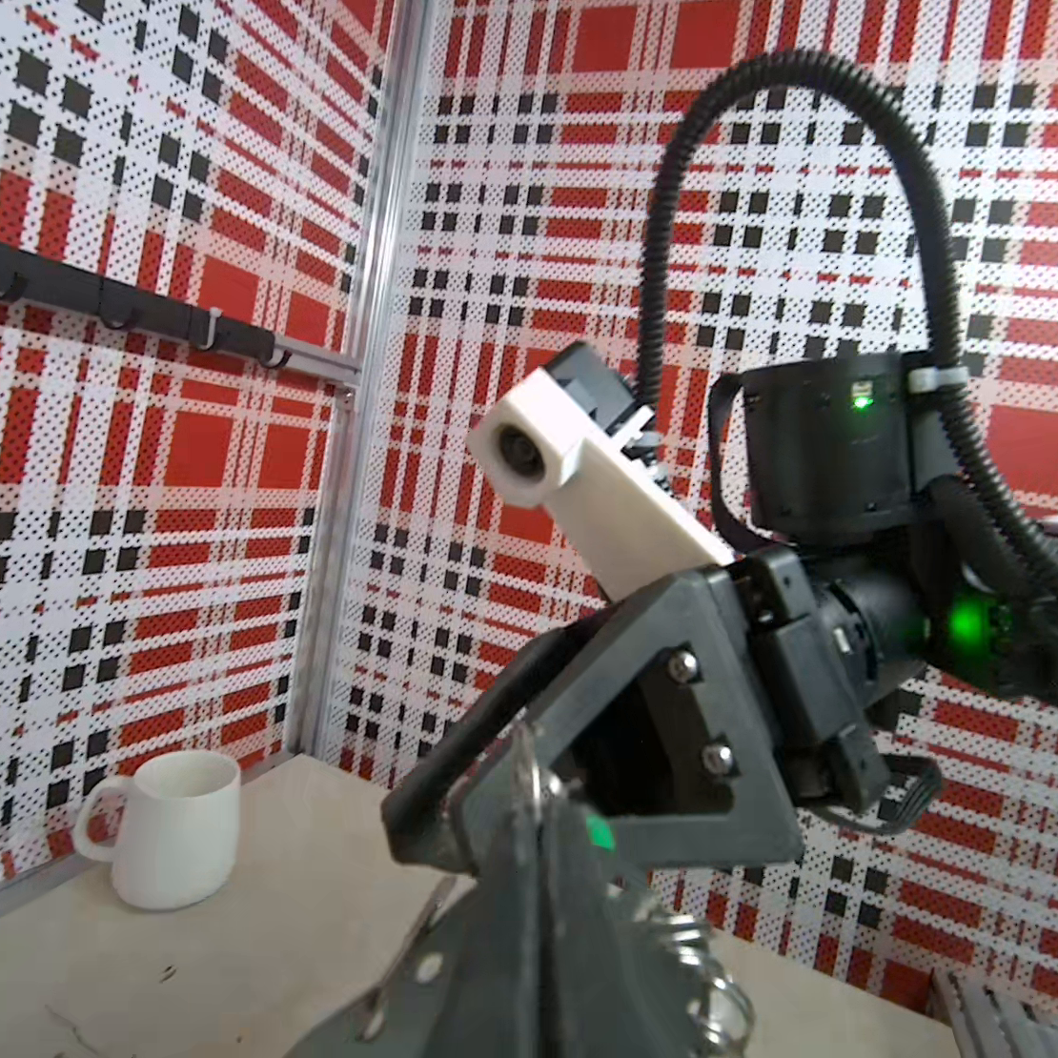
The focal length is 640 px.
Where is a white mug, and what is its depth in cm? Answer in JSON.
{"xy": [172, 853], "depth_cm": 51.4}
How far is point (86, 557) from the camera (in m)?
0.57
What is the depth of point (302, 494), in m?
0.81
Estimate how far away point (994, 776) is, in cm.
60.0
